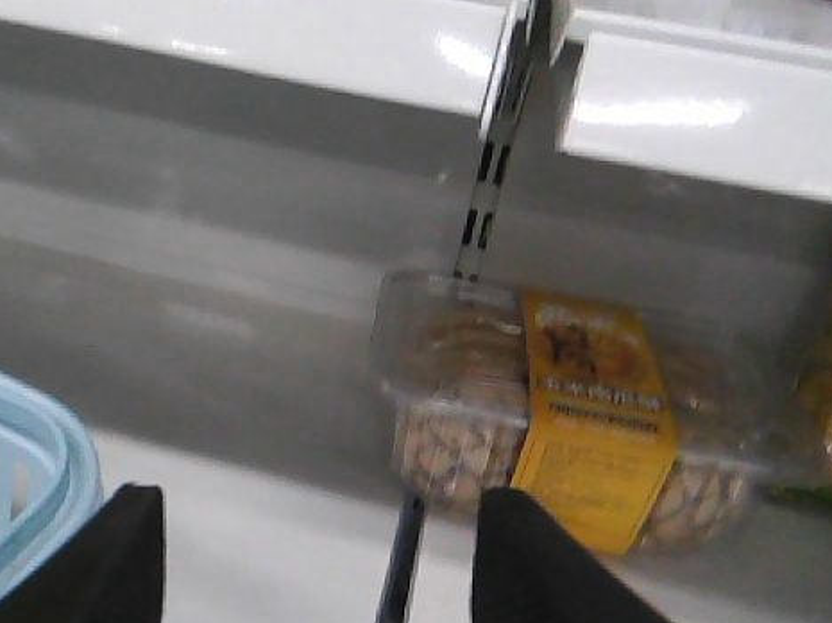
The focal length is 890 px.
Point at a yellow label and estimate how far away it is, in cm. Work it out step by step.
Location: (600, 452)
Edges: (532, 420), (675, 428)
Apparent size = sqrt((675 - 532)^2 + (428 - 420)^2) = 143 px
Actual size: about 7.3 cm
Depth = focal length * actual size / apparent size = 890 * 7.3 / 143 = 45.4 cm
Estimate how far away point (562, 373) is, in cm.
48.2
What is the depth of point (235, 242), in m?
0.696
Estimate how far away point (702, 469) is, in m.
0.450
